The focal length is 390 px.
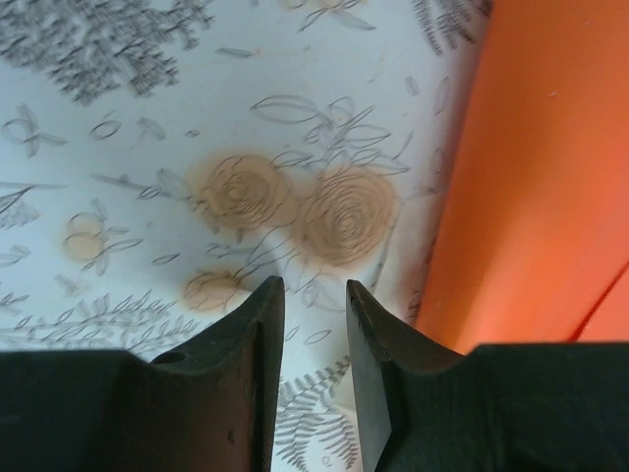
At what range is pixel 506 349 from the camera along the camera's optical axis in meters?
0.034

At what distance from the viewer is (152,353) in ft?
0.481

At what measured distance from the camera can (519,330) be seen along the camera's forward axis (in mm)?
177

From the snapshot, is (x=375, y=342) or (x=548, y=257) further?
(x=548, y=257)

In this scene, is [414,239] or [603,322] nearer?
[414,239]

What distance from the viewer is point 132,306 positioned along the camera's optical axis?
5.29 inches

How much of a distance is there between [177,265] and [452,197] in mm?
110

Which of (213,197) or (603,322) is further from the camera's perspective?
(603,322)

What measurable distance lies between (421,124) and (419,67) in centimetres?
2.0

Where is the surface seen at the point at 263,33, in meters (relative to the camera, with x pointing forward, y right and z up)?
(0.110, -0.013, 0.058)

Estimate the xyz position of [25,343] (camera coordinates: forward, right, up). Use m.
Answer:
(0.127, -0.095, -0.036)

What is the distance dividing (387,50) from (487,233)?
0.259 feet

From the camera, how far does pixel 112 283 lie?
0.128 m

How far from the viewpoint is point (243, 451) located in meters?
0.070

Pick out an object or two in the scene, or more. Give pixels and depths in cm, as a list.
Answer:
- paper (550, 177): 14.2 cm

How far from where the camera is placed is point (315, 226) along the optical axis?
0.480 feet

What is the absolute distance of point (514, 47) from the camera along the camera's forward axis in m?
0.123

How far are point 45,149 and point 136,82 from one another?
0.101 ft
